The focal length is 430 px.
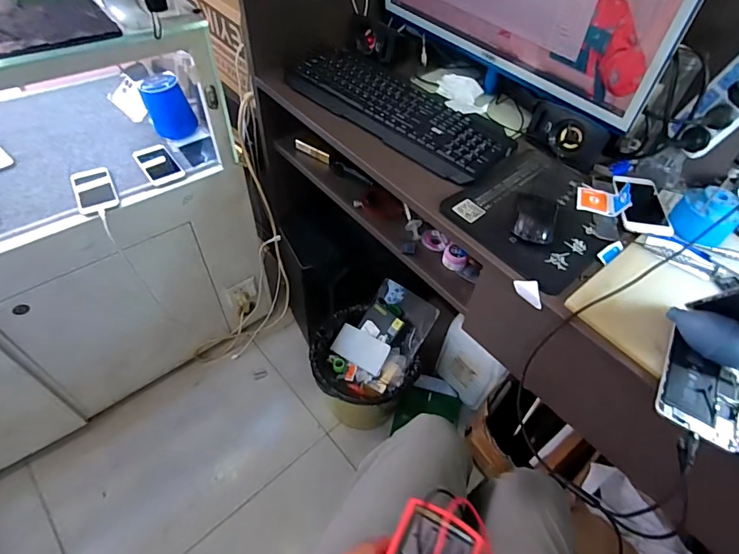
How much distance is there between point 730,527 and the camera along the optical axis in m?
0.49

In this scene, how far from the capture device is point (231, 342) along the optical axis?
1.31 meters

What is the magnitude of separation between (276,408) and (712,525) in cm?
97.5

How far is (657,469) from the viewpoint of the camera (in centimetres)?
51.4

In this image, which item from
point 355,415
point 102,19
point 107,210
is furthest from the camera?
point 355,415

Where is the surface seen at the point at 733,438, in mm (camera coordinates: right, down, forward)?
(359, 159, 410)

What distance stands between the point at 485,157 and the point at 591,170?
17.3 centimetres

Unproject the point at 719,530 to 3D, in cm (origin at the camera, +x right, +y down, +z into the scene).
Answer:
(41.7, 30.1, 49.9)

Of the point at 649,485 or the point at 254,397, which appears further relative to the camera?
the point at 254,397

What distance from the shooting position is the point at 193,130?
962mm

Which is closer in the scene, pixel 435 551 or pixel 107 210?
pixel 435 551

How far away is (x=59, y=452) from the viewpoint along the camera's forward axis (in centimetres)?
107.0

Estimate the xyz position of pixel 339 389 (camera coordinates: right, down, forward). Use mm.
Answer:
(-66, 256, 986)

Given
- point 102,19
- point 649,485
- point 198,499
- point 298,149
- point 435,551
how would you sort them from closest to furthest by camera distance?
point 435,551 → point 649,485 → point 102,19 → point 298,149 → point 198,499

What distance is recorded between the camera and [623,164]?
69.5 centimetres

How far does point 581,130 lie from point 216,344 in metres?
1.09

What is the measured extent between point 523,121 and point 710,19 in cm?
27.6

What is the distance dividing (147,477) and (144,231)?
23.93 inches

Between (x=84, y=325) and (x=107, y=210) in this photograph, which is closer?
(x=107, y=210)

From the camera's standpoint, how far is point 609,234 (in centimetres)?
58.8

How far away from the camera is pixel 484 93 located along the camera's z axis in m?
0.80

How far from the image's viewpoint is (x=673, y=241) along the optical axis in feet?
1.89

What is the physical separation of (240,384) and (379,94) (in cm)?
87.4
